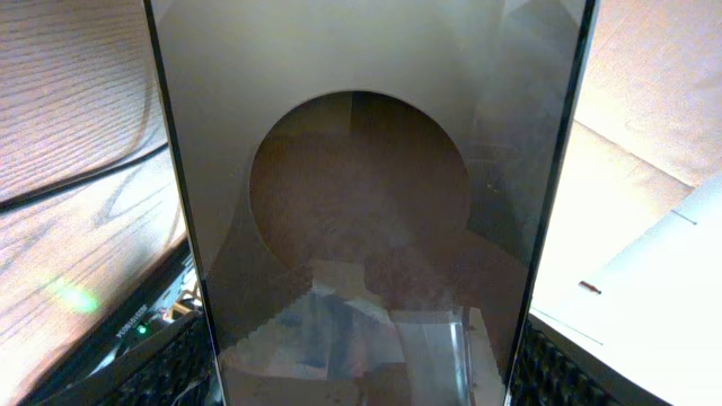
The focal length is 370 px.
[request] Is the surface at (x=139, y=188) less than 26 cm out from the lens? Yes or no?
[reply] No
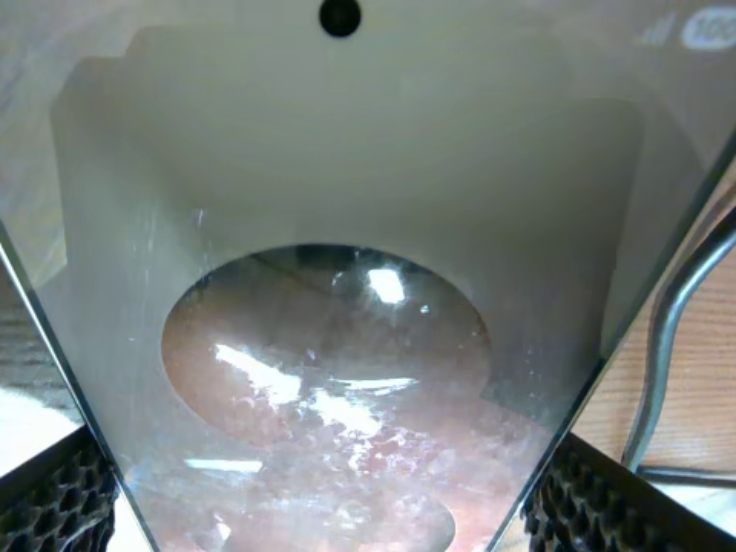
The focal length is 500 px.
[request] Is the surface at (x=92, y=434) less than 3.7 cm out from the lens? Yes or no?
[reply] No
